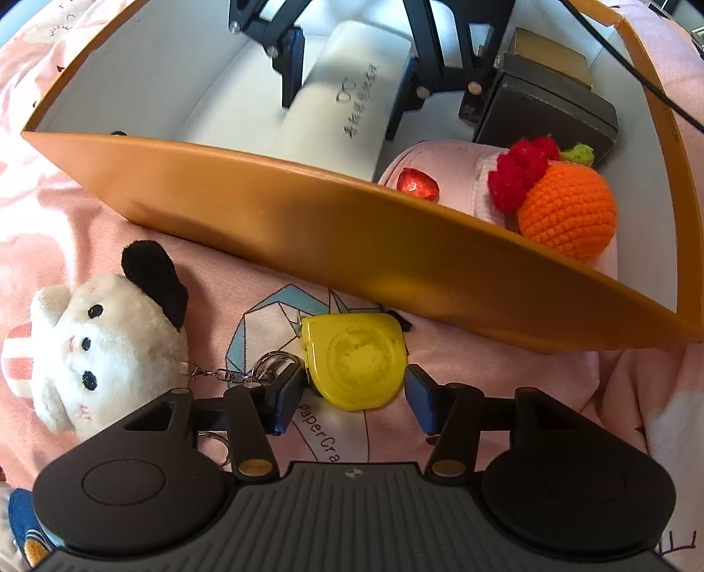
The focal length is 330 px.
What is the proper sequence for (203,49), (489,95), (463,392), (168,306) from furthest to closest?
1. (203,49)
2. (489,95)
3. (168,306)
4. (463,392)

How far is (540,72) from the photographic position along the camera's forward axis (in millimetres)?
129

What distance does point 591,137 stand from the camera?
0.423 ft

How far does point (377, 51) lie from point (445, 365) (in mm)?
195

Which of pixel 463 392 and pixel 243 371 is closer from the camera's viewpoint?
pixel 463 392

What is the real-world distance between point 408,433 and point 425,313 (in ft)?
0.18

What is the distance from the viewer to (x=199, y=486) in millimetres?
51

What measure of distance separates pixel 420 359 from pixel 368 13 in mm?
262

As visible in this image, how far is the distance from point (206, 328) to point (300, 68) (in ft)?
0.51

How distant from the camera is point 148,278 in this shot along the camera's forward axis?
118 millimetres

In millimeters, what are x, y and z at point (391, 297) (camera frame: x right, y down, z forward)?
(16, 0, 135)

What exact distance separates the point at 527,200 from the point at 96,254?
0.22 m

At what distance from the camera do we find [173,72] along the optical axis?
173 mm

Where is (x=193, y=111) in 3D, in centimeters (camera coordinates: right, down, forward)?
(-11.7, -13.6, 19.4)

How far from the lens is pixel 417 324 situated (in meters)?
0.15

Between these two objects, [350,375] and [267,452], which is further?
[350,375]

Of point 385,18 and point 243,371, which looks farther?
point 385,18

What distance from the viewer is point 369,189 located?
0.07m

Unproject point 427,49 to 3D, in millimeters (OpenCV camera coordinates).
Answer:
(37, -123, 126)

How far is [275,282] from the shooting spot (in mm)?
152

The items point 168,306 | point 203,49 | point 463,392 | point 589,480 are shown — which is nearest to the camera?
point 589,480

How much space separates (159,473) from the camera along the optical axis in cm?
5.2

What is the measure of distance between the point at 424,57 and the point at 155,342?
182 mm
